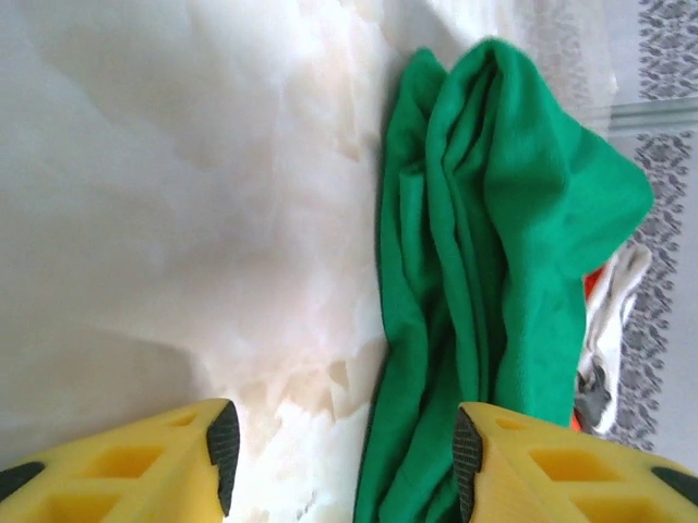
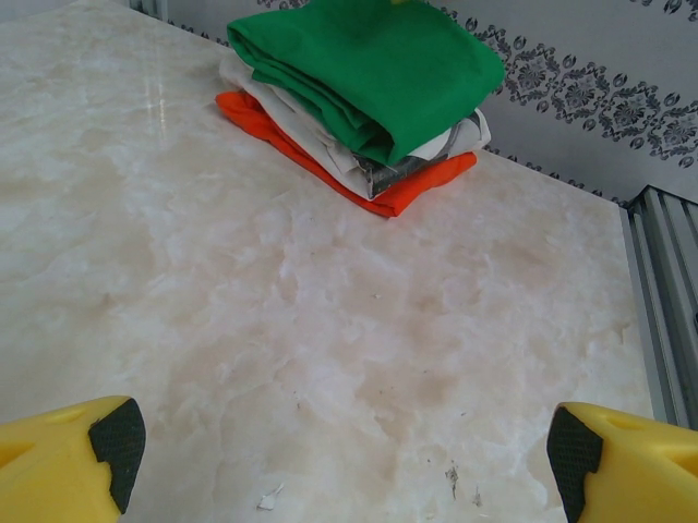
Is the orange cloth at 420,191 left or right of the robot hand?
right
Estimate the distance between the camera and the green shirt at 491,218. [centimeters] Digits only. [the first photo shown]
13.3
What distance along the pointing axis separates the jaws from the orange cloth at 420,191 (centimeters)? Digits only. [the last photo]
30.7
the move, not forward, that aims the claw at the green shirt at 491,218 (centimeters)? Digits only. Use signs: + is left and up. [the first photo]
(-4.5, +2.7)
